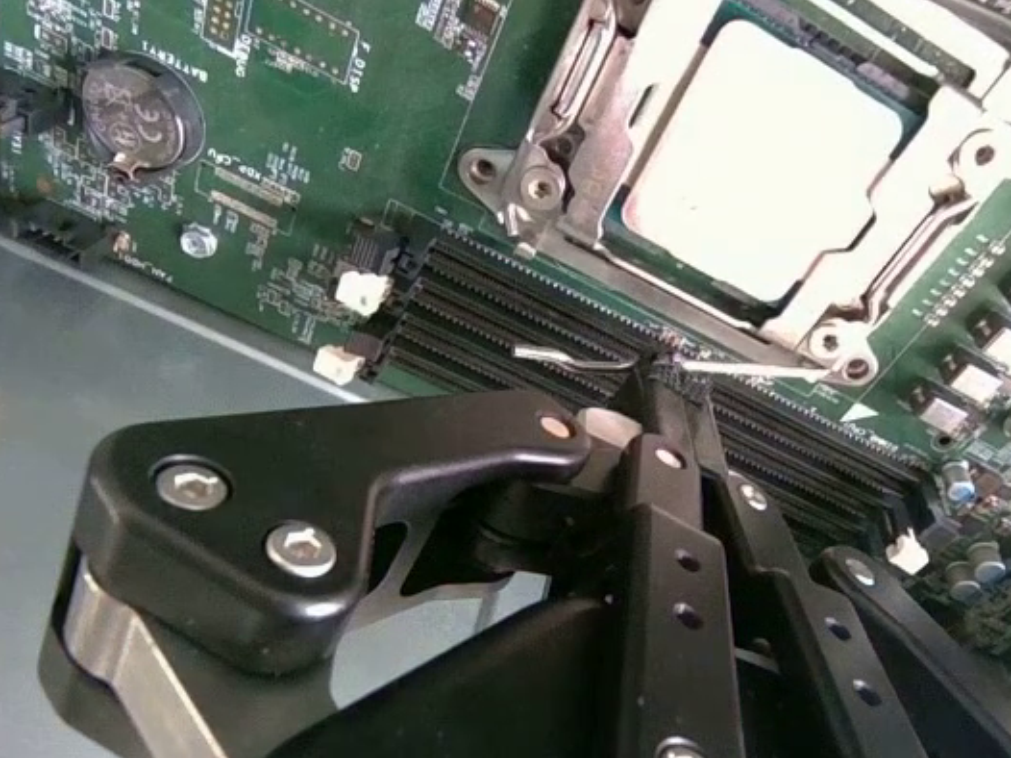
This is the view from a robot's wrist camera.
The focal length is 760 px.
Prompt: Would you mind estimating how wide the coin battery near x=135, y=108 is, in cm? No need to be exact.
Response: I'd estimate 2 centimeters.

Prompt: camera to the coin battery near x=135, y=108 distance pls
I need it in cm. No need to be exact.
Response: Close to 15 centimeters.

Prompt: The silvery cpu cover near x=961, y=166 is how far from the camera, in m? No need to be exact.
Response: Roughly 0.14 meters from the viewpoint.

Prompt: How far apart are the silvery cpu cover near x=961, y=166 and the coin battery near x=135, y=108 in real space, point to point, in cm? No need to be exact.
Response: Straight line: 16 centimeters.

